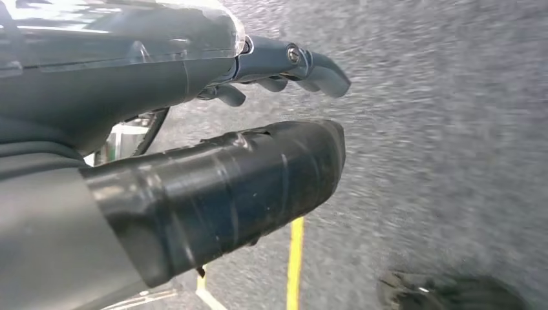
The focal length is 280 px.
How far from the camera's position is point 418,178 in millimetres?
285

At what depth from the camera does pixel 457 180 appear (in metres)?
0.261

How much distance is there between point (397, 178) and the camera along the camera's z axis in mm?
300

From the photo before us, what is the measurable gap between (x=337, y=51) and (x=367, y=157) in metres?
0.136

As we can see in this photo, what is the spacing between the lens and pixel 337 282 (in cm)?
35.6

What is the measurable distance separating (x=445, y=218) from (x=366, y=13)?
0.237 meters

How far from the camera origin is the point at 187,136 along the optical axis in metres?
0.613

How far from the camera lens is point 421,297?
0.939ft

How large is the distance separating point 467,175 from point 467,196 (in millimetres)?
19

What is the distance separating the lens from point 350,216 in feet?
1.121

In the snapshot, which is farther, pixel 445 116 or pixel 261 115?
pixel 261 115

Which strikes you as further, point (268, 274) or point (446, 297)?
point (268, 274)

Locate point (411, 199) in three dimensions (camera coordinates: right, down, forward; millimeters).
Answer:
(143, 45, 291)

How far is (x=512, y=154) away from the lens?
232 mm

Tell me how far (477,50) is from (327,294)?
12.62 inches

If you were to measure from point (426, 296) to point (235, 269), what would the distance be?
326mm

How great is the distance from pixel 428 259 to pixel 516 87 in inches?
6.88

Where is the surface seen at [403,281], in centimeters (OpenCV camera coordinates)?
(13.8, 13.4, 29.8)

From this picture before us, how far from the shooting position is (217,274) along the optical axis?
0.552m

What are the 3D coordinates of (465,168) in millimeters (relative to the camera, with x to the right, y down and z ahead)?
(176, 11, 256)
